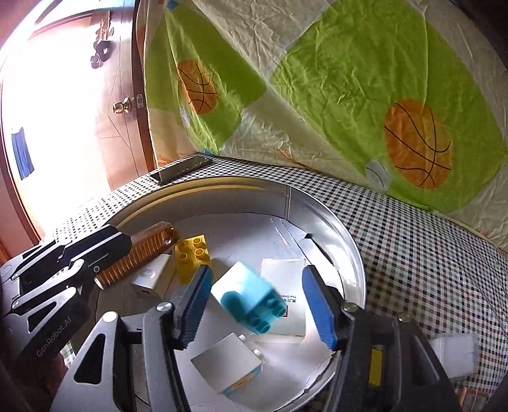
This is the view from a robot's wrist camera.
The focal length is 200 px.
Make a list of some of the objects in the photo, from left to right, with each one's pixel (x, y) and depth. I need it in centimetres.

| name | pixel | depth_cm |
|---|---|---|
| black smartphone | [162, 177] | 41.6 |
| round metal tray | [176, 203] | 25.6 |
| yellow toy block | [192, 253] | 17.3 |

